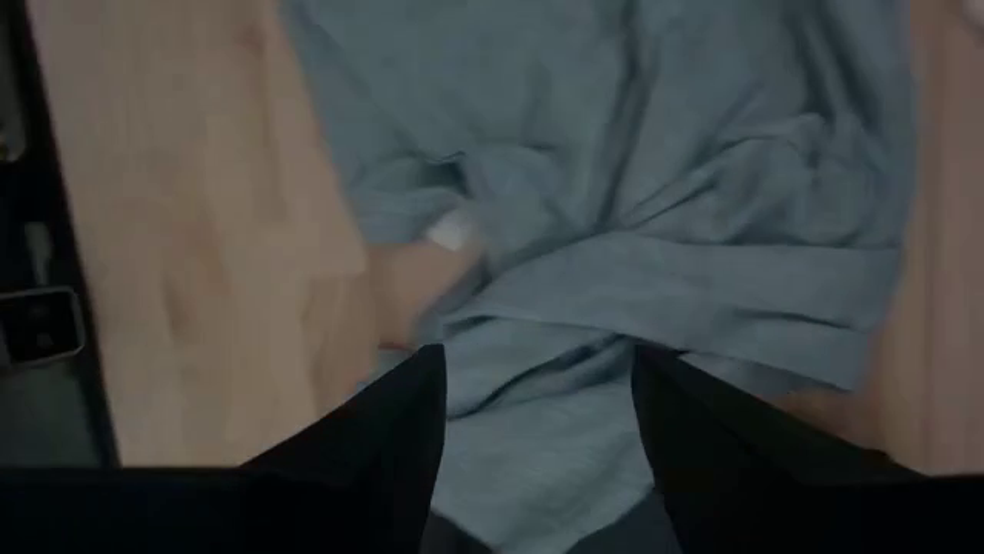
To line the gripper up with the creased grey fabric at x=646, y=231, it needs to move 6.5 centimetres to the right.
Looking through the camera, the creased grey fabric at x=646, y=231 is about 24.3 centimetres away.
